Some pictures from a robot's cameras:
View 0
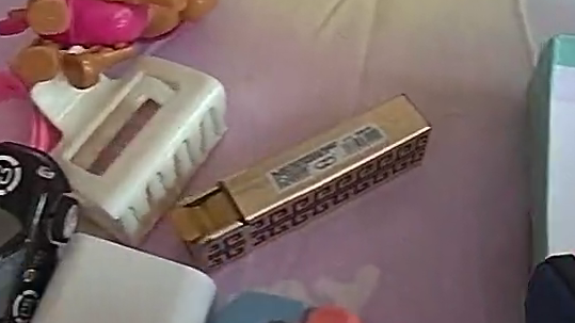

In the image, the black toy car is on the left.
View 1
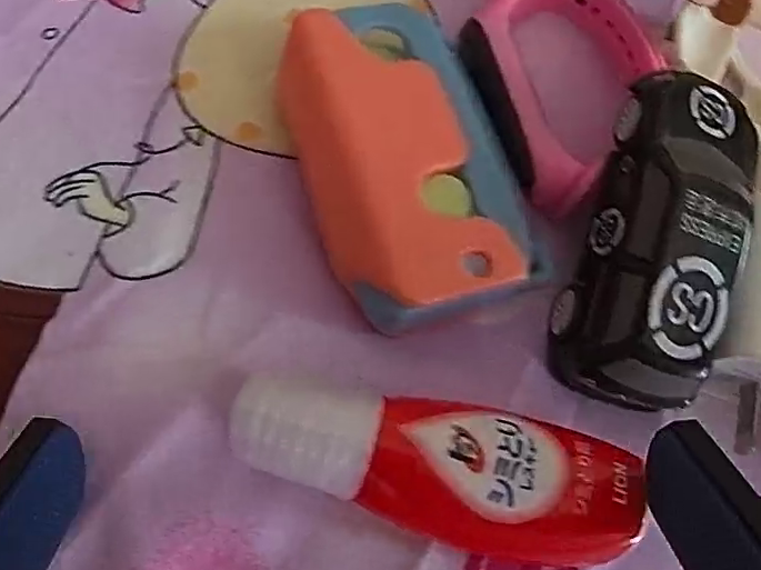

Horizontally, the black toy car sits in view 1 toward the right.
